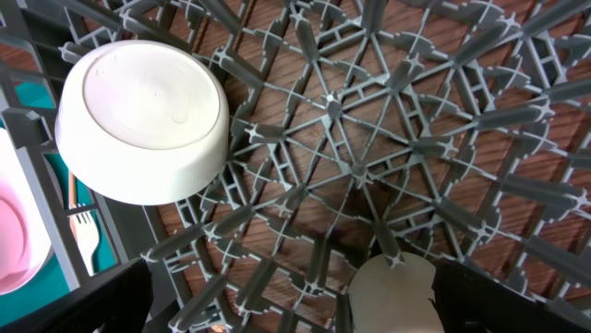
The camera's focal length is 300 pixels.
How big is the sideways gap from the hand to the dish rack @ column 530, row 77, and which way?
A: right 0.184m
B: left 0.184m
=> A
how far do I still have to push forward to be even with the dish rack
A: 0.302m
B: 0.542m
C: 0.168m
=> C
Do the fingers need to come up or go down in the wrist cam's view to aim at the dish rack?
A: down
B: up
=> B
